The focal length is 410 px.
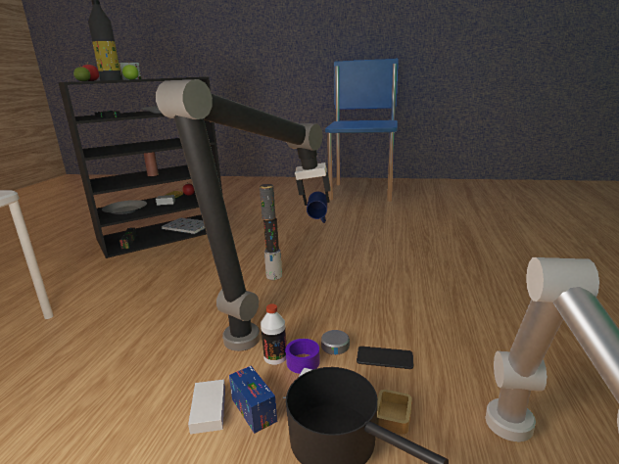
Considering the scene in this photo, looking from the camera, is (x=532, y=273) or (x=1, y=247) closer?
(x=532, y=273)

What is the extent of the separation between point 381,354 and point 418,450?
44.9 centimetres

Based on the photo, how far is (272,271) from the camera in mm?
1632

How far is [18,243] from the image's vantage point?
2.14 m

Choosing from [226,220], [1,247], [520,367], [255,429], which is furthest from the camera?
[1,247]

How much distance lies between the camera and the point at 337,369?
97.6 centimetres

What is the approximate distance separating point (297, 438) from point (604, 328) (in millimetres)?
596

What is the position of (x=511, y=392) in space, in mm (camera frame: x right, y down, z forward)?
(437, 347, 882)

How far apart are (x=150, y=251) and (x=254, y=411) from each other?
1.28 m

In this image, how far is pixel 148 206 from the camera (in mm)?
2119

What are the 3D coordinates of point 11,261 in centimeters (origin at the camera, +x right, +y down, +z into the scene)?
(-141.3, 14.2, 191.8)

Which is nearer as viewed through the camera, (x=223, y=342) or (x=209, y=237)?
(x=209, y=237)

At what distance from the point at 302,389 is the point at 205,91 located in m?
0.73

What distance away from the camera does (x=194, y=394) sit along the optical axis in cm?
102.2

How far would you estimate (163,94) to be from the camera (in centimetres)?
92.0

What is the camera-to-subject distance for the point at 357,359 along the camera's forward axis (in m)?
1.16

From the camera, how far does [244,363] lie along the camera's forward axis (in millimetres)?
1176
